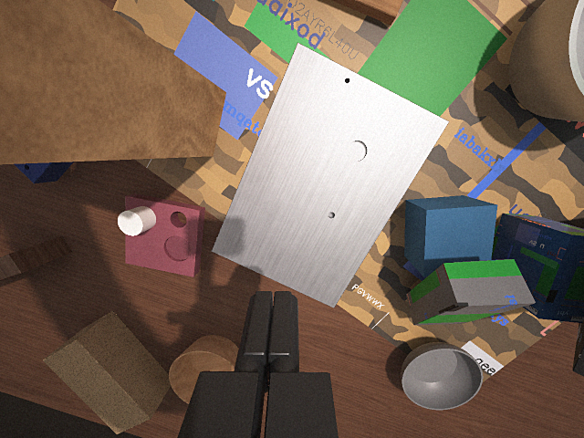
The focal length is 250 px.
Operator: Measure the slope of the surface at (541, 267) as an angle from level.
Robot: around 90°
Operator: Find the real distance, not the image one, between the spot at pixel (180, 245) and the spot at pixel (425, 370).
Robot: around 30.5cm
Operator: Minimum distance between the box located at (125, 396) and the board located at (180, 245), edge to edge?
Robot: around 8.0cm
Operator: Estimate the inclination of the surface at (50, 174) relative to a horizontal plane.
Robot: around 90°
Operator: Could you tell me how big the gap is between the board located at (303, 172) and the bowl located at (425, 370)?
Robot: around 9.5cm
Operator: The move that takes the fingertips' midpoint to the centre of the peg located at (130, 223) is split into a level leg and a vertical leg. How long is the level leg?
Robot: around 14.6cm
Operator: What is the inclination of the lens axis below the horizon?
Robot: around 74°
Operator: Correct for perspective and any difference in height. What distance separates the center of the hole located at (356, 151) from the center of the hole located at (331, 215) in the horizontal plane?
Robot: around 6.1cm
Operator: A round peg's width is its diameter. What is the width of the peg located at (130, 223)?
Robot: around 2.4cm
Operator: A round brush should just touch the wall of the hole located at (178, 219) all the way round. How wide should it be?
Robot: around 1.7cm
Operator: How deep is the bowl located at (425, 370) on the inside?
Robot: around 2.1cm
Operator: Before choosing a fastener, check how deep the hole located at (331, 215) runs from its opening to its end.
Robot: around 0.6cm
